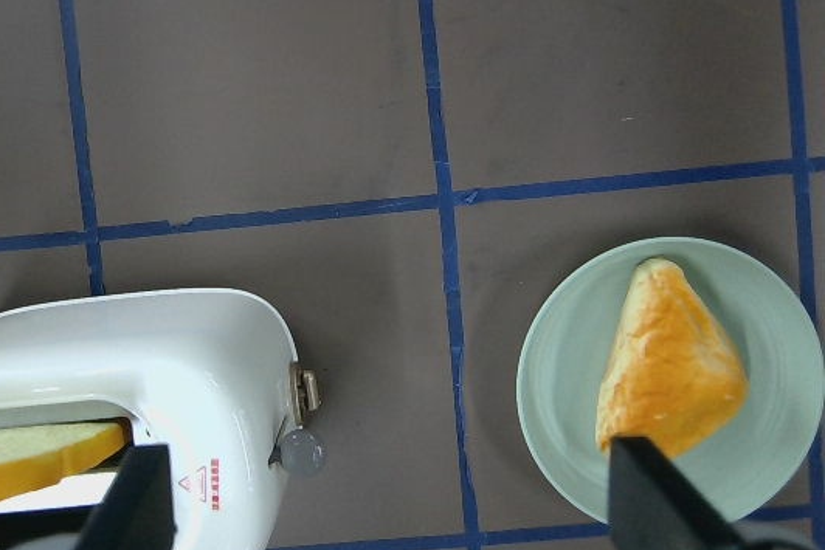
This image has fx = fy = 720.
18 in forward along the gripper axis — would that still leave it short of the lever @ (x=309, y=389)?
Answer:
No.
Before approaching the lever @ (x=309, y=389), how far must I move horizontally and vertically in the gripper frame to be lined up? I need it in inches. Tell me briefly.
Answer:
Move the gripper 1.1 in left and 3.6 in down.
